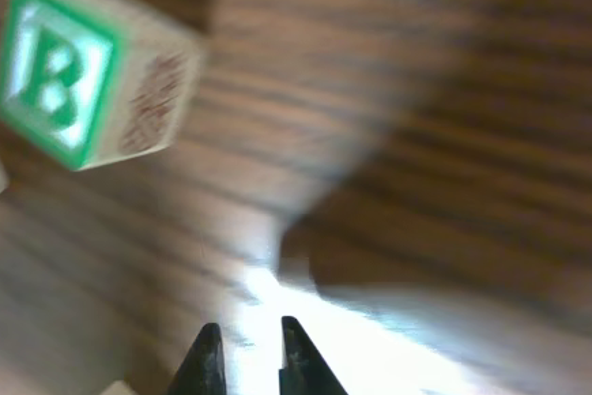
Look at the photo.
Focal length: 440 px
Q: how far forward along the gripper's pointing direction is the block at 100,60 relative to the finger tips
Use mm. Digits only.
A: 13
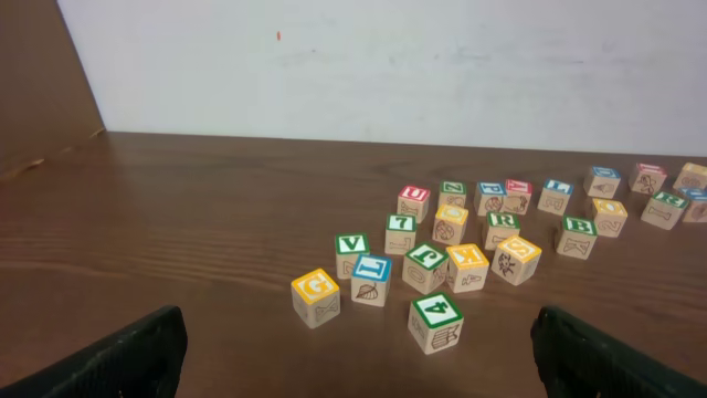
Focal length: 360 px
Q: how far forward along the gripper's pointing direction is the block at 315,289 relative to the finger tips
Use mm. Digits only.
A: 157
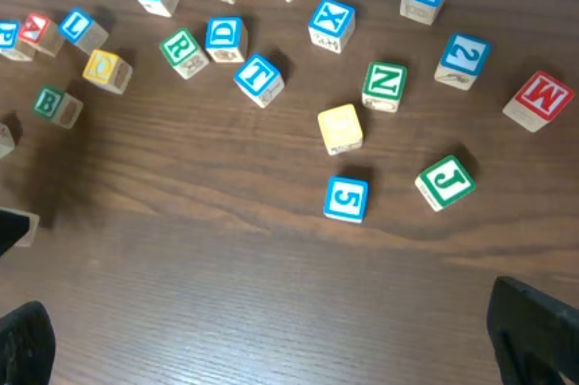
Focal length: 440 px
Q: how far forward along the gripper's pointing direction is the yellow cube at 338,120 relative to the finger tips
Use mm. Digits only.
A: 264
